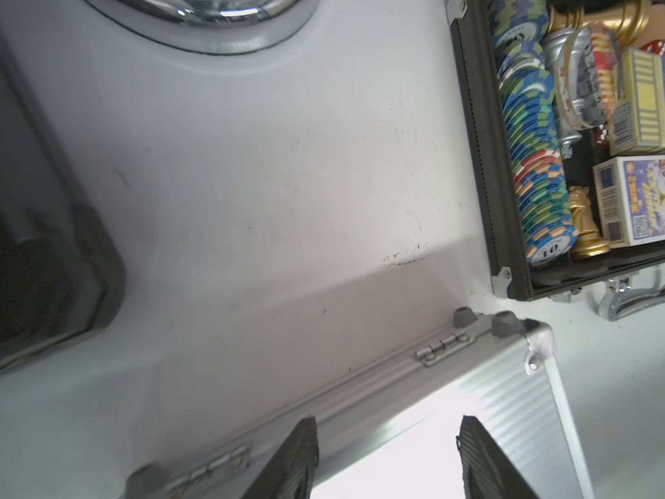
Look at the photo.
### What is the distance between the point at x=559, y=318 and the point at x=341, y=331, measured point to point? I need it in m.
approx. 0.178 metres

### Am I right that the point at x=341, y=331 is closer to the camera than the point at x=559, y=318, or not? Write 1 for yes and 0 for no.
1

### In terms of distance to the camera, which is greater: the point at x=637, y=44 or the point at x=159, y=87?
the point at x=637, y=44

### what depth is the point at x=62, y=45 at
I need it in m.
approx. 0.150 metres

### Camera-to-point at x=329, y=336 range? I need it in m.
approx. 0.162 metres

